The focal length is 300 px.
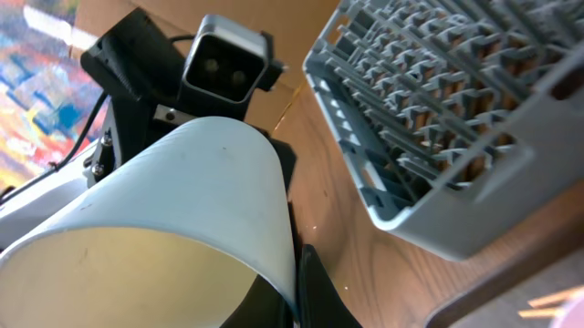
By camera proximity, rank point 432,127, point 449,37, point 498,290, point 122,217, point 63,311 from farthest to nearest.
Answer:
point 449,37, point 432,127, point 498,290, point 63,311, point 122,217

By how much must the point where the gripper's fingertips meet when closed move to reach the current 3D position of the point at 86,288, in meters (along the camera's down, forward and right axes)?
(0.006, 0.001, -0.066)

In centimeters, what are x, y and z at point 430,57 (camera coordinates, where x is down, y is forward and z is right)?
(-15.1, 42.2, 20.2)

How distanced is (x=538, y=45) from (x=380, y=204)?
21.9cm

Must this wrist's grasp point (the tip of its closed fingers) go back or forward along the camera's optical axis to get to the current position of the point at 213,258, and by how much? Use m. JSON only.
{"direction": "forward", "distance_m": 0.029}

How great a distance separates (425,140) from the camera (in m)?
0.39

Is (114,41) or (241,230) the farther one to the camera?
(114,41)

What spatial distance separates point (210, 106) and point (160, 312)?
0.437ft

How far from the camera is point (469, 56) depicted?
28.8 centimetres

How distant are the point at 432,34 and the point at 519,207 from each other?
0.29 meters

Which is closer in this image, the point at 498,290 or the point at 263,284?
the point at 263,284

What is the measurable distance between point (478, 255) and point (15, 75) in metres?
1.15

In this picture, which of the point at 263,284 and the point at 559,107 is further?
the point at 559,107

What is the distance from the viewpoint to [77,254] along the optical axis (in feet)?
0.31

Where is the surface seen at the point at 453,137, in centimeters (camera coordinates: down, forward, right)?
(-3.0, 34.9, 19.4)

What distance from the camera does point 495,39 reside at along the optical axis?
0.34 m

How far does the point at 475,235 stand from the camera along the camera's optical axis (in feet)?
0.90

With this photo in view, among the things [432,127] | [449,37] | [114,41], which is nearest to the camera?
[114,41]

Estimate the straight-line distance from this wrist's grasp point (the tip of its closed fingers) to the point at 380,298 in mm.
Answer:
325

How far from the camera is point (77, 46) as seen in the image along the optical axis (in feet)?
2.60

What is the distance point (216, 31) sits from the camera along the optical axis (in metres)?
0.17

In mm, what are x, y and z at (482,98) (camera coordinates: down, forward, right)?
(-72, 333, 218)

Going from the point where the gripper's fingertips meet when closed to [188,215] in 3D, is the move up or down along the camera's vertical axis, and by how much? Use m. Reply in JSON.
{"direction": "up", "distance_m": 0.022}

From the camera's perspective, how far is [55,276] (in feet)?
0.29

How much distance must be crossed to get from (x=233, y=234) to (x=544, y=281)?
0.28m

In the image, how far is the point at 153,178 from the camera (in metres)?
0.08

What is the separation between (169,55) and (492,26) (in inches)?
14.34
